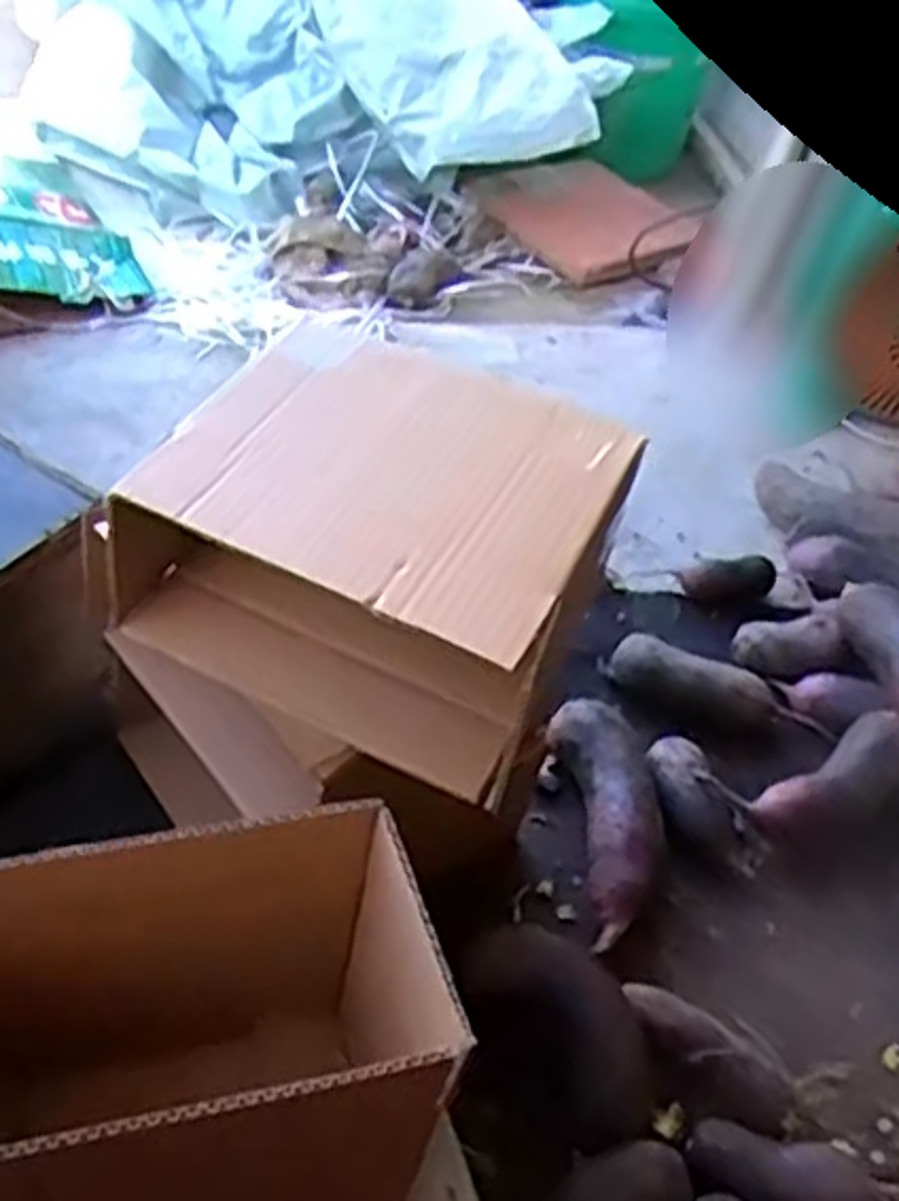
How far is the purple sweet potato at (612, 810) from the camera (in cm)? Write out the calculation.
Edge pixels: (573, 698), (627, 932)
Physical size: about 19.8 cm
Size in pixels = sqrt((627 - 573)^2 + (932 - 698)^2) = 240 px
Focal length: about 1190 px
Distance = focal length * physical size / size in pixels = 1190 * 19.8 / 240 = 98.2 cm
